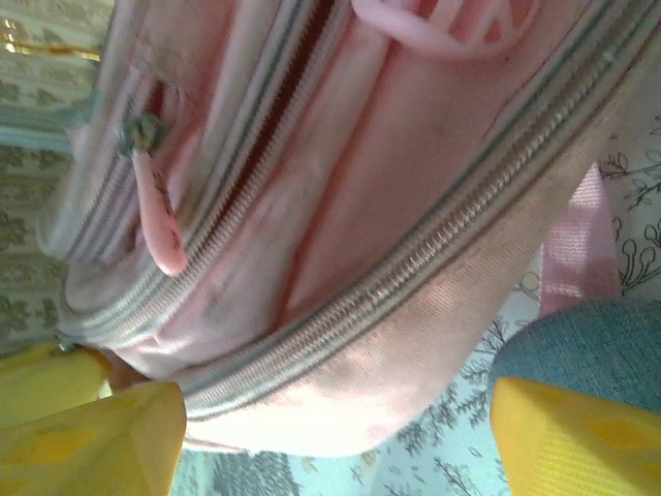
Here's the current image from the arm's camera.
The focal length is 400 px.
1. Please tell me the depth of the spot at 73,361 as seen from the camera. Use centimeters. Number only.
14.0
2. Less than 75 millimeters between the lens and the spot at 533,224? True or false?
False.
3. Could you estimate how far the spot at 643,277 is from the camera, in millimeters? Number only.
121
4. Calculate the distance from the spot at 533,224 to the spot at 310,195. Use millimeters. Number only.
54
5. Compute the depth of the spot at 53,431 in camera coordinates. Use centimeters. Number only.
7.0
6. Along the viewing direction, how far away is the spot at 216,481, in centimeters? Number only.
37.1
